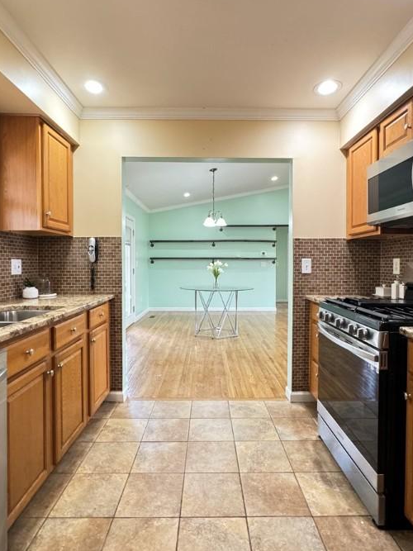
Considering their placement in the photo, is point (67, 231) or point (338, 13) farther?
point (67, 231)

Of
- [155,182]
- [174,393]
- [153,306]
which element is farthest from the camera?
[153,306]

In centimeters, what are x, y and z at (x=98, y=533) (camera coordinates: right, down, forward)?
(-46, 110, 133)

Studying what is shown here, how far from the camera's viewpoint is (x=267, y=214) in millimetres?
7683

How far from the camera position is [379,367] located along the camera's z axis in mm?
1356

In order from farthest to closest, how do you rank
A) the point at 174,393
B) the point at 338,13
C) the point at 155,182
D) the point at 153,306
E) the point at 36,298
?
1. the point at 153,306
2. the point at 155,182
3. the point at 174,393
4. the point at 36,298
5. the point at 338,13

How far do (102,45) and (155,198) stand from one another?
480 centimetres

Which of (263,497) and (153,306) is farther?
(153,306)

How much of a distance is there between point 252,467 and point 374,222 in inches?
67.1

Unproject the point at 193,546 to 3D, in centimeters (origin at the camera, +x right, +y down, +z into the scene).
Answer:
(-5, 110, 127)

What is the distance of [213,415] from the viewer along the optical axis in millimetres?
2362

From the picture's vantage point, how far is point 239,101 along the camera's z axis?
7.76 ft

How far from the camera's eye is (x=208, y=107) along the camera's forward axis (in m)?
2.47

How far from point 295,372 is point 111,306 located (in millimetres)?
1663

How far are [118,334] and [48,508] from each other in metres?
1.31

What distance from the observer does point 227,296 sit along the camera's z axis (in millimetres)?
7535

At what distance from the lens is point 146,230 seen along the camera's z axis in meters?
7.36

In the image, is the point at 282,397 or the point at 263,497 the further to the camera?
the point at 282,397

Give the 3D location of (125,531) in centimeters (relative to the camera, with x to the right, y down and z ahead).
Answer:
(-35, 110, 134)

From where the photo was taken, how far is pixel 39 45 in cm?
176

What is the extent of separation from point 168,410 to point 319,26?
107 inches

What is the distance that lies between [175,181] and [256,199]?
2856mm

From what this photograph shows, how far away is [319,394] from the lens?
6.80 ft
